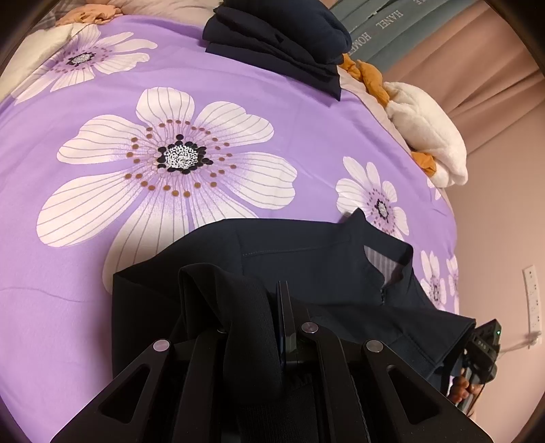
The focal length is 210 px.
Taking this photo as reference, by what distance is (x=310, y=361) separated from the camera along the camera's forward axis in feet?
0.217

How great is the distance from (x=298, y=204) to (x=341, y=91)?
0.335 metres

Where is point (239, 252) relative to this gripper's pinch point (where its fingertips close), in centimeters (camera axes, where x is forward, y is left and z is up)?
(2.7, 2.4, 2.1)

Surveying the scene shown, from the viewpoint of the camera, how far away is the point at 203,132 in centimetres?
19.2

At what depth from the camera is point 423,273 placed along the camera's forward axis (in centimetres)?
37.6

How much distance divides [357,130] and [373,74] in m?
0.379

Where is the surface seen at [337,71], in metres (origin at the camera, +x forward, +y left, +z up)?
(0.323, -0.134, 0.332)

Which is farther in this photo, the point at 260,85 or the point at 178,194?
the point at 260,85

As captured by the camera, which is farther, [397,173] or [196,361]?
[397,173]

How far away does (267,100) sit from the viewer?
0.910 feet

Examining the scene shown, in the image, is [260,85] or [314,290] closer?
[314,290]

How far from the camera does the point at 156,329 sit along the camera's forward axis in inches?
3.98

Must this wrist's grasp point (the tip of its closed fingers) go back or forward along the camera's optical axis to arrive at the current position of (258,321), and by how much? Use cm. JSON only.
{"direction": "back", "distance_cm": 5.0}

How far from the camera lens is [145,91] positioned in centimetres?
16.5

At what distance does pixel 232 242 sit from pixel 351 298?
0.459 ft

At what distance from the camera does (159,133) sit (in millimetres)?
163

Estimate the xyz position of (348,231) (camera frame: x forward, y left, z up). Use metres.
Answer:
(0.236, -0.089, 0.003)

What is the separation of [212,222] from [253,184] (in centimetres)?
6.2

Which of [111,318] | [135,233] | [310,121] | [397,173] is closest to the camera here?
[111,318]

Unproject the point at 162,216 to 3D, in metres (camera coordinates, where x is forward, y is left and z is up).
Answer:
(0.142, 0.082, 0.013)

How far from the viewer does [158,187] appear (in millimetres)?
147

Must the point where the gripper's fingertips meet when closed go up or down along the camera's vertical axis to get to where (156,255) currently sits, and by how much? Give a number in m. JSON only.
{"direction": "up", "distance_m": 0.020}

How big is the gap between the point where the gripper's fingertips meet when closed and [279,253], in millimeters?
51

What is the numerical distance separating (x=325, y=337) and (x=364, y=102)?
0.508 m

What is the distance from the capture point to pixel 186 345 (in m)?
0.071

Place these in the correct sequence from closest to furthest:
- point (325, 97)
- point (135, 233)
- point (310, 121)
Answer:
point (135, 233) < point (310, 121) < point (325, 97)

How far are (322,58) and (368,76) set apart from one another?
0.405 metres
